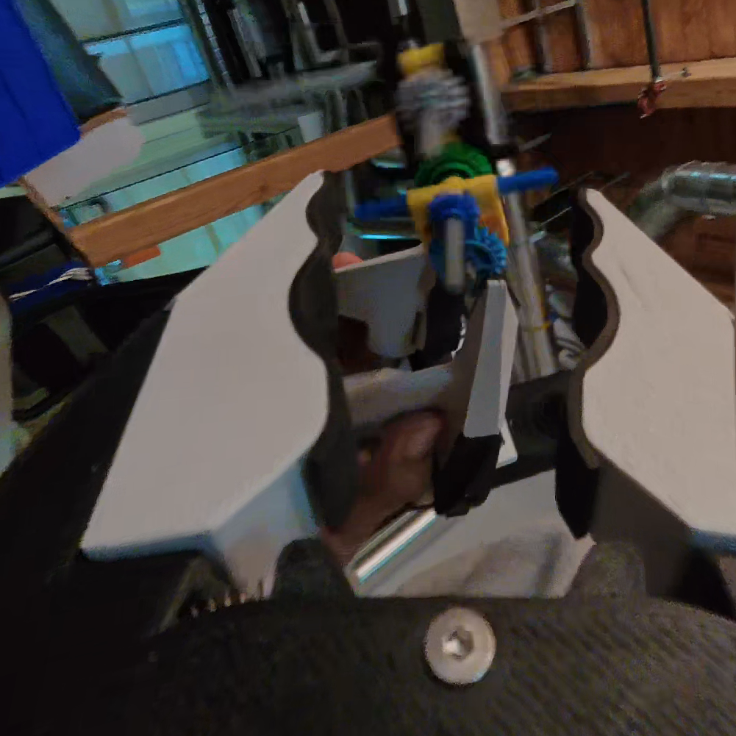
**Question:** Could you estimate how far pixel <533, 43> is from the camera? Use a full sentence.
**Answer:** The camera sees pixel <533, 43> at a depth of 322.7 centimeters.

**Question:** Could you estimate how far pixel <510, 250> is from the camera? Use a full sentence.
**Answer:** The camera sees pixel <510, 250> at a depth of 287.9 centimeters.

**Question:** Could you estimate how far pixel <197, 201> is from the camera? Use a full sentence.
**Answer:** The camera sees pixel <197, 201> at a depth of 288.8 centimeters.

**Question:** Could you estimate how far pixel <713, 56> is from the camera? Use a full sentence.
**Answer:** The camera sees pixel <713, 56> at a depth of 232.1 centimeters.

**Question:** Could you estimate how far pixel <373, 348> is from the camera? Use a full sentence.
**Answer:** The camera sees pixel <373, 348> at a depth of 26.5 centimeters.

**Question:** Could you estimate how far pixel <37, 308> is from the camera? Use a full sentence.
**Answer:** The camera sees pixel <37, 308> at a depth of 162.5 centimeters.

